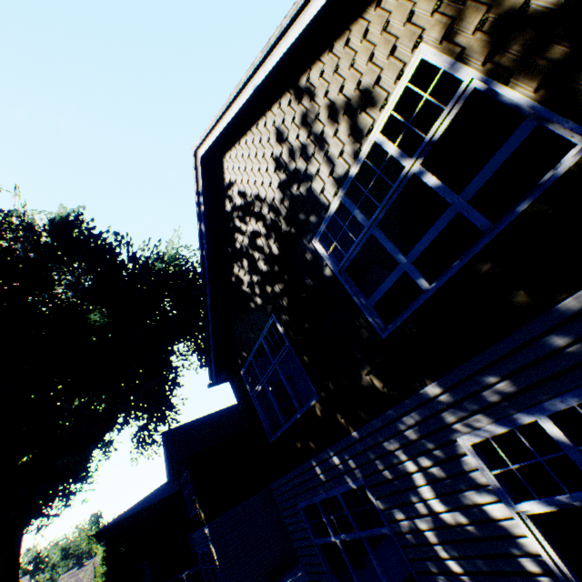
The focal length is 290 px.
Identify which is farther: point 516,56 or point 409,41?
point 409,41

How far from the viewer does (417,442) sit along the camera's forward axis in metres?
3.94

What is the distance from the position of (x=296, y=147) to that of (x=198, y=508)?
59.9 ft

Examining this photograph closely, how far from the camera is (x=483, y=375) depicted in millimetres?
3158

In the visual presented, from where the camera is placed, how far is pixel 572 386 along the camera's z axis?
257cm

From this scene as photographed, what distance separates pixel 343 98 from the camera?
4184mm

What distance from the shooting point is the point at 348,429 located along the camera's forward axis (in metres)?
5.04

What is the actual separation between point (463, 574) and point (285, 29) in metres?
7.77

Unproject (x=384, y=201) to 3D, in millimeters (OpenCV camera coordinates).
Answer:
(1235, -1187, 3855)

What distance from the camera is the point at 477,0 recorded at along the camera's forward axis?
2.75m

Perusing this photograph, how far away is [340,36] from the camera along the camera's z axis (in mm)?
4078

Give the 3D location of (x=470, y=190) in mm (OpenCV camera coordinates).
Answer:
(4680, -2618, 7582)

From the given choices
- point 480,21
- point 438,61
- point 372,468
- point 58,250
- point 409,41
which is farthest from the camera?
point 58,250

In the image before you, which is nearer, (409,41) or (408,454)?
(409,41)

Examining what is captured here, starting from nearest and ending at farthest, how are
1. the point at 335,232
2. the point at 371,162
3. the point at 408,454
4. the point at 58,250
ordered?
1. the point at 408,454
2. the point at 371,162
3. the point at 335,232
4. the point at 58,250

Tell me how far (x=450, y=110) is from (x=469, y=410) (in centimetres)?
331

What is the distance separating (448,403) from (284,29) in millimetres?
5629

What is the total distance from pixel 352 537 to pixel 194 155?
9384 mm

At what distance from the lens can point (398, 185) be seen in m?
3.68

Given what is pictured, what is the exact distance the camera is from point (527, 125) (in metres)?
6.48

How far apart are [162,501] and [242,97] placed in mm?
40074

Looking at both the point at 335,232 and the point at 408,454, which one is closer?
the point at 408,454

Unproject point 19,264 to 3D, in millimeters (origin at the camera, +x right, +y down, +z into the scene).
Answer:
(-18030, -1782, 19328)
